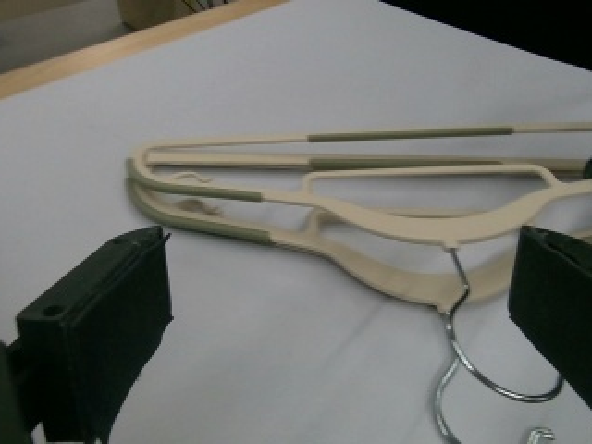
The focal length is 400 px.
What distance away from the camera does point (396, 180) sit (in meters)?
0.309

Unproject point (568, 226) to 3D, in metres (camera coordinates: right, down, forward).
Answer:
(0.193, 0.003, 0.281)

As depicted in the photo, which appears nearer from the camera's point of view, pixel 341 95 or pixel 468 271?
pixel 468 271

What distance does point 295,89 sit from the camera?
1.302ft

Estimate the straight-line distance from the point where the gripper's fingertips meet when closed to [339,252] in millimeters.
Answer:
141

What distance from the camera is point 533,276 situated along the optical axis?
8.7 centimetres

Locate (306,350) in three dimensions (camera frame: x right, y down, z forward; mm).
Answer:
(5, 68, 214)

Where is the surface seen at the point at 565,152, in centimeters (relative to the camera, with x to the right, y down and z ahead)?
(23.0, -5.9, 33.9)

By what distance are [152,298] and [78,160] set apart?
0.276 meters

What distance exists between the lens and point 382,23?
51.6 cm

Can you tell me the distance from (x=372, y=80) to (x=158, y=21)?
64.96 inches

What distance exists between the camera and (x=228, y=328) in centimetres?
22.1

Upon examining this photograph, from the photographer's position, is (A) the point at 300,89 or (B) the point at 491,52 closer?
(A) the point at 300,89

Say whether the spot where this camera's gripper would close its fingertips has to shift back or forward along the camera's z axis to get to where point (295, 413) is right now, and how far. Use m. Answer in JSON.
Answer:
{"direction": "forward", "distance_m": 0.078}

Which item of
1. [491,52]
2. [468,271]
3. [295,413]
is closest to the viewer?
[295,413]

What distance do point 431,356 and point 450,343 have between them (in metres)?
0.014

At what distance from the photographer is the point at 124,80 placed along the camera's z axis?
15.72 inches

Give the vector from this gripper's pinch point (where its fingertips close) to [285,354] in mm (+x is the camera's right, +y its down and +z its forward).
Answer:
(-16, 63, 99)

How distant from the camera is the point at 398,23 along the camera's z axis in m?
0.518

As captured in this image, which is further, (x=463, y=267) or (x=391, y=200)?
(x=391, y=200)

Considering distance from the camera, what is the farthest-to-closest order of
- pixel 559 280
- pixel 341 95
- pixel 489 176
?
1. pixel 341 95
2. pixel 489 176
3. pixel 559 280

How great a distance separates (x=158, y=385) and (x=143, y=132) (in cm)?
22.2

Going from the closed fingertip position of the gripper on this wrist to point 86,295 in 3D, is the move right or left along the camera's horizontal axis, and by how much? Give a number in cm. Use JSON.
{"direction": "left", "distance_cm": 4.5}

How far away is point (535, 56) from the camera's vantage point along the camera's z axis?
1.521 feet

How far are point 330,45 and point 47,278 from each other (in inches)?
15.01

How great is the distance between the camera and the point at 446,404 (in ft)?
0.645

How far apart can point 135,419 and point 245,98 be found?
28.7 cm
